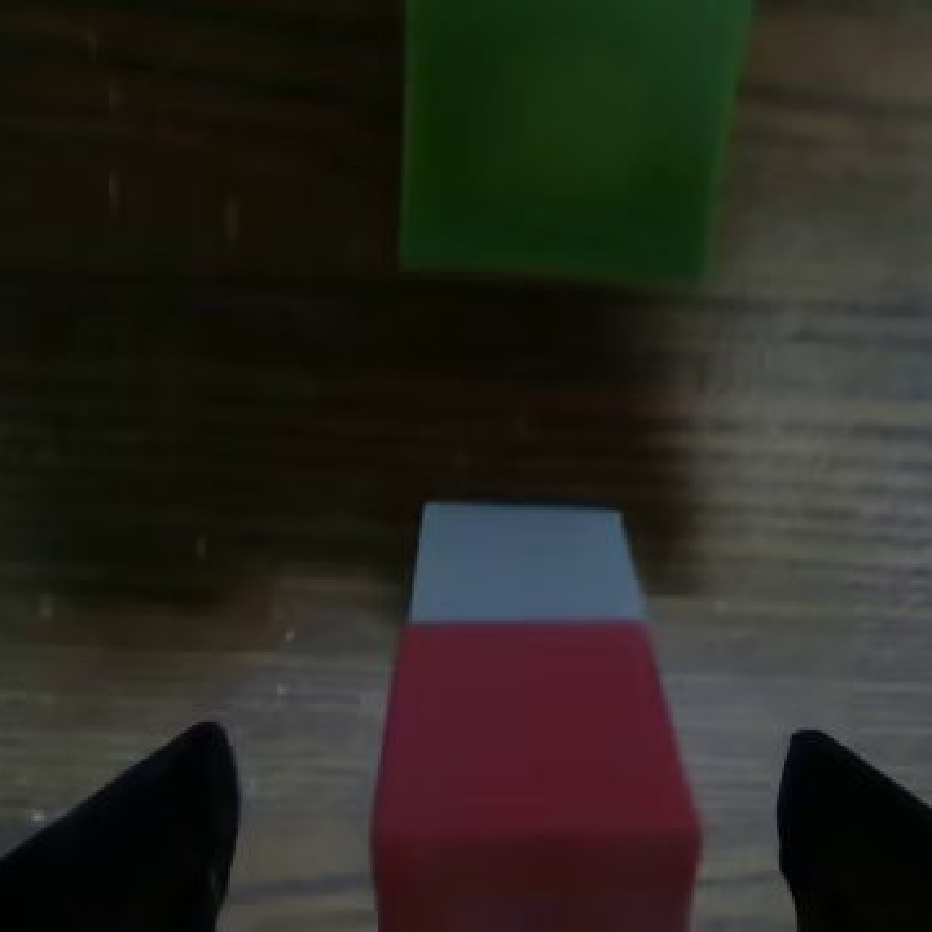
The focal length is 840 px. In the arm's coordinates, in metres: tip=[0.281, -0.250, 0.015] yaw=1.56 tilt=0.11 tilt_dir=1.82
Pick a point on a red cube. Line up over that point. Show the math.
Red cube: at (537, 803)
Going straight down, the gripper lands at: (499, 642)
Error right in the image: about 0.002 m
Error up in the image: about 0.023 m (as if seen from straight overhead; perspective puts the point's pixel below the landing spot)
Image right, in the arm's axes = (cos(yaw), sin(yaw)) = (cos(1.56), sin(1.56)) = (0.011, 1.000)
Image up, in the arm's axes = (-sin(yaw), cos(yaw)) = (-1.000, 0.011)
Move = error right * image right + error up * image up = 0.002 * (0.011, 1.000) + 0.023 * (-1.000, 0.011) = (-0.023, 0.002) m
Target = tip + move = (0.281, -0.250) + (-0.023, 0.002) = (0.258, -0.248) m
Length of the move = sqrt((-0.023)^2 + 0.002^2) = 0.023 m
Already lined up (within 0.02 m)? 0.023 >= 0.02, so no
